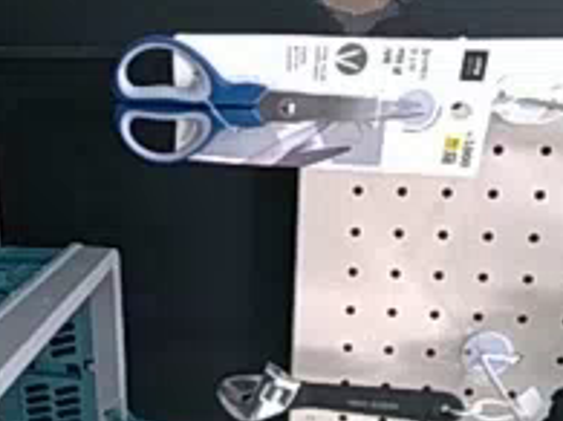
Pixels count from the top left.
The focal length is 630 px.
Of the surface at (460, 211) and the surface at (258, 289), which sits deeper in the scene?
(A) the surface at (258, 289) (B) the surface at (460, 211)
A
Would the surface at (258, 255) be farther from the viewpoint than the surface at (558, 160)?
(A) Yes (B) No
A
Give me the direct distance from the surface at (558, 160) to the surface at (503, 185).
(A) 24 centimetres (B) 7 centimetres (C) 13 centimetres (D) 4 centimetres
D
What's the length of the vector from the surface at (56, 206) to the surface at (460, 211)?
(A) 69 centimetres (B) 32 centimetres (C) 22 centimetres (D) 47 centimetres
B
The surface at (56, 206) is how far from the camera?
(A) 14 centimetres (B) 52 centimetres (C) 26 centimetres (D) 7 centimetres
B
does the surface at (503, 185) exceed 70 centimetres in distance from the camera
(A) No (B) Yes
A
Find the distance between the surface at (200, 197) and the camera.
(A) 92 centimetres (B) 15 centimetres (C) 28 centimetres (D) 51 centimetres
D
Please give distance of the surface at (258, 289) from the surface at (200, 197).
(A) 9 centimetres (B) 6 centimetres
A
